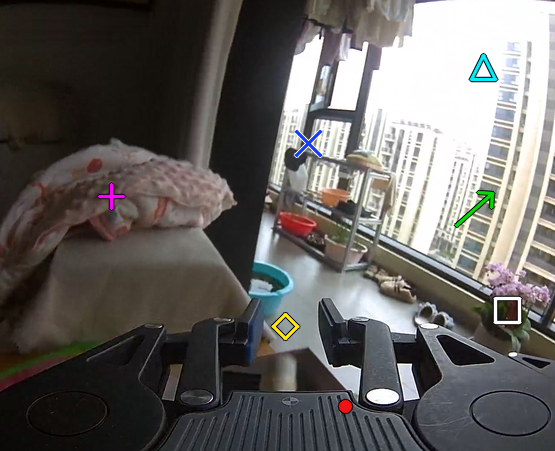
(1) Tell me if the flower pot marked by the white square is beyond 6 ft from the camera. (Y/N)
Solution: N
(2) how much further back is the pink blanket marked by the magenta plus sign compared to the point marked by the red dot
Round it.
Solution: about 1 ft
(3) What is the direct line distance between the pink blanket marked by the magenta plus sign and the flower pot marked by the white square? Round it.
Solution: about 5 ft
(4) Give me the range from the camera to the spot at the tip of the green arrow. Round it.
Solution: about 6 ft
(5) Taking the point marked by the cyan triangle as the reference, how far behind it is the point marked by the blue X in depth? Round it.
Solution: about 5 ft
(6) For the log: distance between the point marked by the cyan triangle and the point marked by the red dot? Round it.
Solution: about 8 ft
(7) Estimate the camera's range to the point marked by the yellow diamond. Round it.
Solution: about 5 ft
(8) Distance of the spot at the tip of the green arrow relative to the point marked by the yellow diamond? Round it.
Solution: about 5 ft
